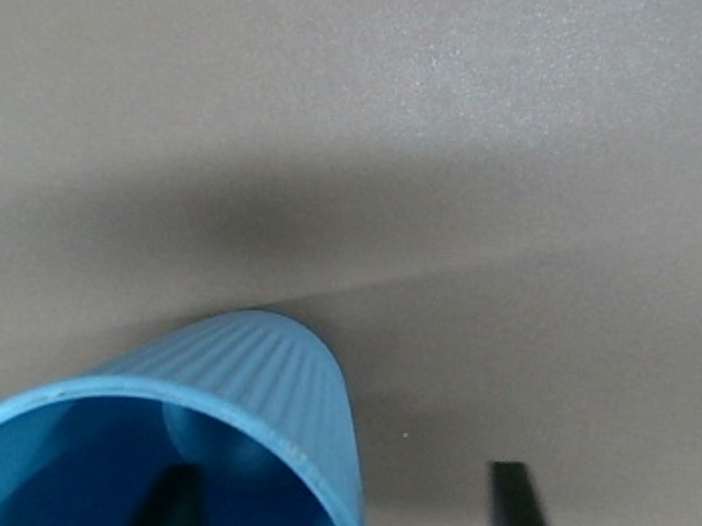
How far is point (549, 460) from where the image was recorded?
23.5 cm

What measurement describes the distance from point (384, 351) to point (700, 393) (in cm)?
9.5

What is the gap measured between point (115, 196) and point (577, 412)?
0.151 metres

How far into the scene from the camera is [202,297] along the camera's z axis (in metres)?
0.235

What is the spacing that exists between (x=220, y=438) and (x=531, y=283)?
10.3 centimetres

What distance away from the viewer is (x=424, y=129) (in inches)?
8.72

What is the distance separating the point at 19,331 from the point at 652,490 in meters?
0.197

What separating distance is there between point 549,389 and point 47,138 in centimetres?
16.5

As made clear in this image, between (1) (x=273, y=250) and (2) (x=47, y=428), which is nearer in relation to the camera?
(2) (x=47, y=428)

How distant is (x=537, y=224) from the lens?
0.224 metres

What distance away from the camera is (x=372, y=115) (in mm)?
222

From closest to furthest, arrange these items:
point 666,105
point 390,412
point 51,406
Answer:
point 51,406 < point 666,105 < point 390,412

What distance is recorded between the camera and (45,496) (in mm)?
182

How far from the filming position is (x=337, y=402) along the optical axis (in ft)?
0.672

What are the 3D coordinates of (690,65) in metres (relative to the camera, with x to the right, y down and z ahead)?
(0.096, -0.056, 0.212)

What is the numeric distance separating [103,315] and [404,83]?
0.369 ft

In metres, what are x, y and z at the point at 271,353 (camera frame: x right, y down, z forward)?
(-0.018, 0.020, 0.182)

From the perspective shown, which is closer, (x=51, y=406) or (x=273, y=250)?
(x=51, y=406)

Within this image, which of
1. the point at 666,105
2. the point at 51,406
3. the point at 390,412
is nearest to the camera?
the point at 51,406

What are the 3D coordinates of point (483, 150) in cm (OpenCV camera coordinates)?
(3.8, -3.3, 22.1)

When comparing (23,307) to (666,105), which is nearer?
(666,105)

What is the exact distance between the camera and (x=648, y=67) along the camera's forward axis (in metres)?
0.213

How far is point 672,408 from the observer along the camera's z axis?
0.753ft
